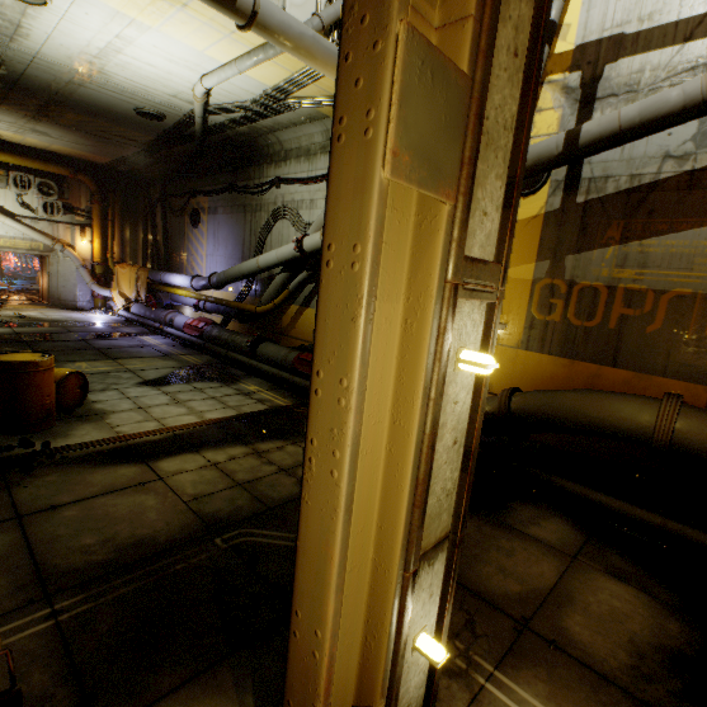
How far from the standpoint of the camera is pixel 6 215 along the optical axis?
18.8 meters

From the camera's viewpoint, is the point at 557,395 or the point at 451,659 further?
the point at 557,395

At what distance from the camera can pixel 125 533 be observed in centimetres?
451

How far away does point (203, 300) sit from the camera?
49.9 ft

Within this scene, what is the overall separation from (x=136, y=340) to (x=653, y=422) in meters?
15.1

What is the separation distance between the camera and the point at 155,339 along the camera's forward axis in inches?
604

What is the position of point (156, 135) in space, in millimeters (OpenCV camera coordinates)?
(-6864, -7653, 14583)

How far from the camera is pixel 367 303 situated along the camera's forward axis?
56.7 inches

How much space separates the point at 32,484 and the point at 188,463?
1.81m

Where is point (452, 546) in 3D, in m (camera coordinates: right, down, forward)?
(0.61, 1.19, 2.48)

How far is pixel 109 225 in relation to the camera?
20.6m

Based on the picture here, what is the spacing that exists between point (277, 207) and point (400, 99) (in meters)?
12.9

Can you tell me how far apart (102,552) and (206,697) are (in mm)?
2036

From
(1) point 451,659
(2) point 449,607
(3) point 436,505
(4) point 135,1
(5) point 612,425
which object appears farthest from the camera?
(4) point 135,1

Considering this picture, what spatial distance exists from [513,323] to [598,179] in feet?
9.47

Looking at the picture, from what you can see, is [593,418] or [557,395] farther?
[557,395]

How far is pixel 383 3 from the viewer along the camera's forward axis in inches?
50.7

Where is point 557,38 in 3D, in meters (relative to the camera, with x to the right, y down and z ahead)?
(3.73, -5.73, 7.26)

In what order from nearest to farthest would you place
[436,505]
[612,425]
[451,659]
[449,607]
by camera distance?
[436,505]
[449,607]
[451,659]
[612,425]

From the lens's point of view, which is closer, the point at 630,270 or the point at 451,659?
the point at 451,659

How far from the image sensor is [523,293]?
26.1 ft

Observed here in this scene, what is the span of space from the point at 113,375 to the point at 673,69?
12699mm

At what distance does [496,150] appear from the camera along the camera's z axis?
199 centimetres
